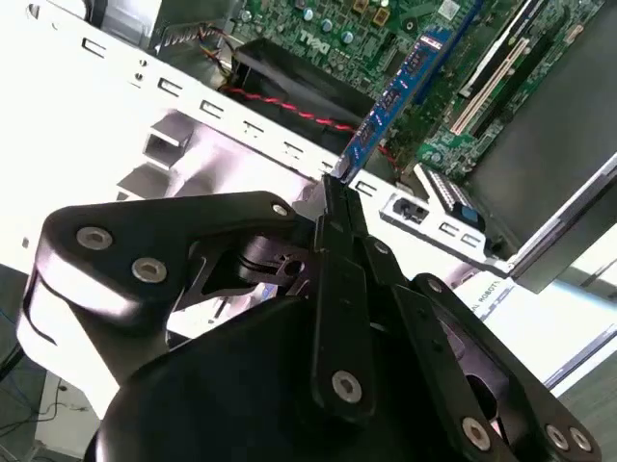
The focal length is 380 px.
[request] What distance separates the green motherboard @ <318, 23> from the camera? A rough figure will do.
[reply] 30 cm
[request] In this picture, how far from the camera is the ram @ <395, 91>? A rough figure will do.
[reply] 15 cm
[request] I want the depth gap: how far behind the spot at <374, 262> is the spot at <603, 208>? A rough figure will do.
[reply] 8 cm
